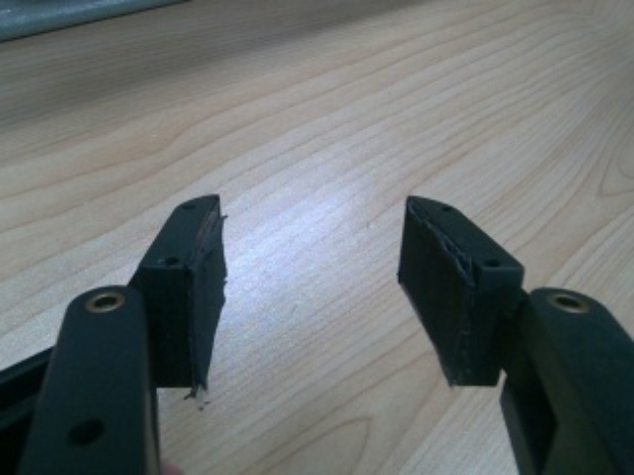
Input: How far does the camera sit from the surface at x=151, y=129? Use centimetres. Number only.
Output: 16.5
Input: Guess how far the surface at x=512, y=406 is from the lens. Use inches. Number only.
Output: 2.9
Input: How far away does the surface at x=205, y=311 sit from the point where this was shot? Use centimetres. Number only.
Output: 8.6
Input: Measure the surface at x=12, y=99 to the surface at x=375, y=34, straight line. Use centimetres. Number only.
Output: 18.4
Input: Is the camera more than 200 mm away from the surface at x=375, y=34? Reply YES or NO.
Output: YES
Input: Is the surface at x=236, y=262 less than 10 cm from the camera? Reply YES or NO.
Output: NO
